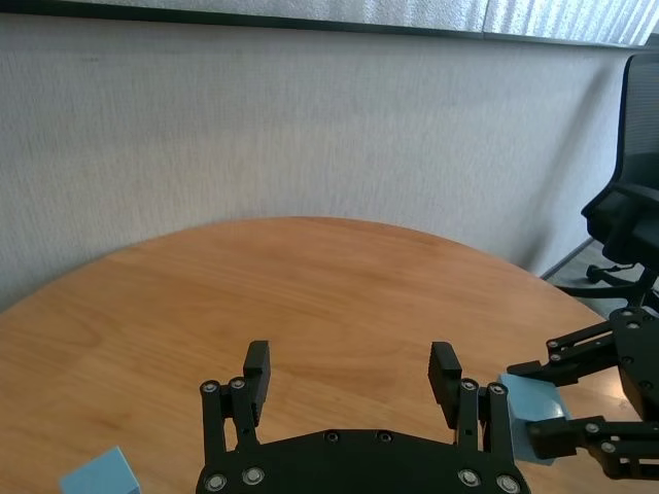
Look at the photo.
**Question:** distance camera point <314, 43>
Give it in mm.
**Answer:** Roughly 545 mm.

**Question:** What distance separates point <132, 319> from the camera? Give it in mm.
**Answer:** Roughly 367 mm.

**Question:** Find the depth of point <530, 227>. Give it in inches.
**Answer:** Roughly 58.9 in.

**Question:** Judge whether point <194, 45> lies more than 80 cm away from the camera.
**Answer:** No.

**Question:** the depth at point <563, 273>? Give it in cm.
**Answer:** Roughly 195.9 cm.

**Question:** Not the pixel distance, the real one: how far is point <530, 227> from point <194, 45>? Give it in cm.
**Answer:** Roughly 139.9 cm.

